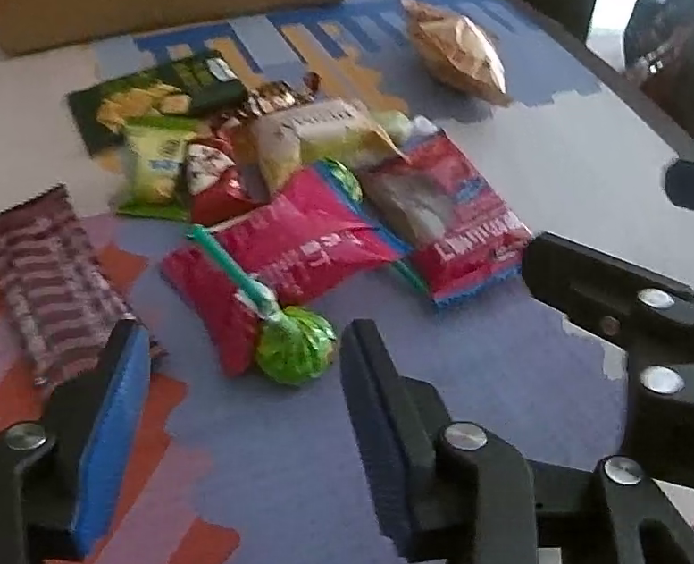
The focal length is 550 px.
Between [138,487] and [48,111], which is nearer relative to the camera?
[138,487]

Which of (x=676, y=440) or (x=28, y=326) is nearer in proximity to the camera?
(x=676, y=440)

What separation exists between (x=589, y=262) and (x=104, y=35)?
29.8 cm

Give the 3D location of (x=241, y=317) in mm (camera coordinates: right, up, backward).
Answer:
(-34, -12, -175)

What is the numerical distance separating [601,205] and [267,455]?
20.0 cm

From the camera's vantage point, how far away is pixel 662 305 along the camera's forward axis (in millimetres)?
102

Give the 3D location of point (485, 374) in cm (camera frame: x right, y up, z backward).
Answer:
(5.1, -3.4, -19.4)

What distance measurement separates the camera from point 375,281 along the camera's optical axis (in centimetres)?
21.4

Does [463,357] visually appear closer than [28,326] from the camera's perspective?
No

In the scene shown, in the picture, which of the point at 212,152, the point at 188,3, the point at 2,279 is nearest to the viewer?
the point at 2,279

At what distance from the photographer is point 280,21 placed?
1.048 ft

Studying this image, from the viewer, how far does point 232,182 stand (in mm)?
208

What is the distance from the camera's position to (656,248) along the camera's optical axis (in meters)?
0.245

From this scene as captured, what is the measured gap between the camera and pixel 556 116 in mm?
297

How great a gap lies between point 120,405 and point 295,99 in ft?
0.625

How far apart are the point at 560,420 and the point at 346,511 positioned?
0.083m

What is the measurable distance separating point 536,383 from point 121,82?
239 millimetres

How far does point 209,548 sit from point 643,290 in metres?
0.134

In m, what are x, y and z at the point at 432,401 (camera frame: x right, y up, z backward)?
(0.016, -0.021, -0.096)

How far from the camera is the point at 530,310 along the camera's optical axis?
21.4 centimetres

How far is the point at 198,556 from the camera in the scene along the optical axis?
0.145 m

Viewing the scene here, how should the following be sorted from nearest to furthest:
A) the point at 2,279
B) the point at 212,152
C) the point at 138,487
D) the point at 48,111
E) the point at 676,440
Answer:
the point at 676,440 → the point at 138,487 → the point at 2,279 → the point at 212,152 → the point at 48,111

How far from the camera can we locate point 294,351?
17.0cm
